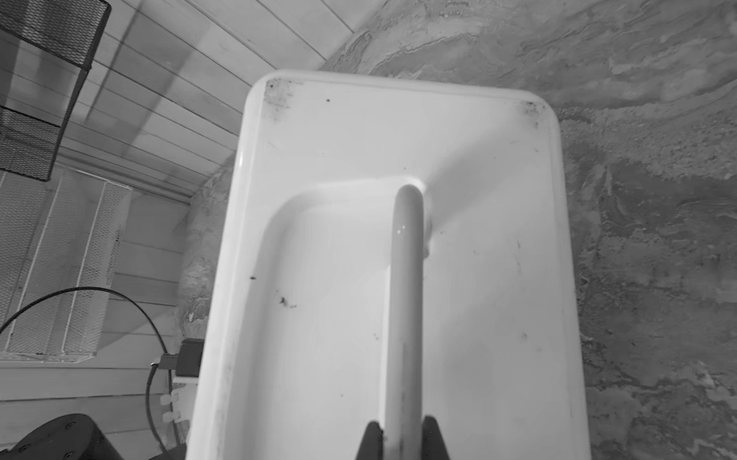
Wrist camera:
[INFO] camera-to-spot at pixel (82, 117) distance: 72.9 cm
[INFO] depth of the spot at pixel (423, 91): 13.7 cm
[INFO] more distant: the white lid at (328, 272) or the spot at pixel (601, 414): The spot at pixel (601, 414)
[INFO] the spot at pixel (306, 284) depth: 11.7 cm
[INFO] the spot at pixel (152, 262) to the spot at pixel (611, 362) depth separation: 67.0 cm
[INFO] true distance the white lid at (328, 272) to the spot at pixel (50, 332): 76.2 cm
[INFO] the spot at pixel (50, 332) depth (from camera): 63.0 cm
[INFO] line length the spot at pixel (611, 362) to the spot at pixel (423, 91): 19.6 cm
